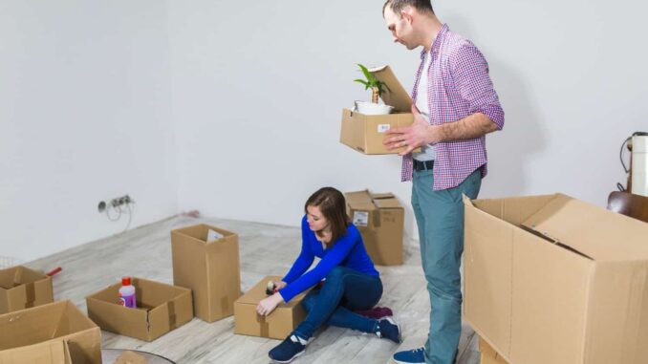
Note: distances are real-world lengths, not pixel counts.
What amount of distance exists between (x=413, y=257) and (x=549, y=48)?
1.38 meters

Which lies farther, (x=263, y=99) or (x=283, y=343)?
(x=263, y=99)

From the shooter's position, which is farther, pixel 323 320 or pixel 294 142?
pixel 294 142

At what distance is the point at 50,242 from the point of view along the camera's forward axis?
3.62 meters

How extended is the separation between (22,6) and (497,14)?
2.64m

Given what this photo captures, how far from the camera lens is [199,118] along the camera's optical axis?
14.6 feet

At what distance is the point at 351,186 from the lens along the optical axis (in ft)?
13.0

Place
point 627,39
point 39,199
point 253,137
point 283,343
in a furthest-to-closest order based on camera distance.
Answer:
point 253,137 > point 39,199 > point 627,39 > point 283,343

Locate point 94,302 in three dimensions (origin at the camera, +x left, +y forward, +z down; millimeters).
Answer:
(971, 2521, 509)

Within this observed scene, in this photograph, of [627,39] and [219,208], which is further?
[219,208]

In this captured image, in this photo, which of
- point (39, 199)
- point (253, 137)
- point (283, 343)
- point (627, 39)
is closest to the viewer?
point (283, 343)

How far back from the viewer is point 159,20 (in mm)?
4324

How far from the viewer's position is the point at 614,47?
9.99 ft

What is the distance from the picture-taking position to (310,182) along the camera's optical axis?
410 centimetres

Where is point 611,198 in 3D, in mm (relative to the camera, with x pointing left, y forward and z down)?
(-1115, 2316, 63)

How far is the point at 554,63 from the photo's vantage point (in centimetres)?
321

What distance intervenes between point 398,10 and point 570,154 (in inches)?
71.8

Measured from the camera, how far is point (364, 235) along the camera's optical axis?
335cm

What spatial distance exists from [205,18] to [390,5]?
2695 millimetres

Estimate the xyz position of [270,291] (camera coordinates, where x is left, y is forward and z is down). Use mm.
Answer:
(224, 2523, 465)

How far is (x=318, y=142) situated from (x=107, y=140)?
140cm

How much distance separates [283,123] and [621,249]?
2940 millimetres

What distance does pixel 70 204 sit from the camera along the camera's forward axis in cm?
374
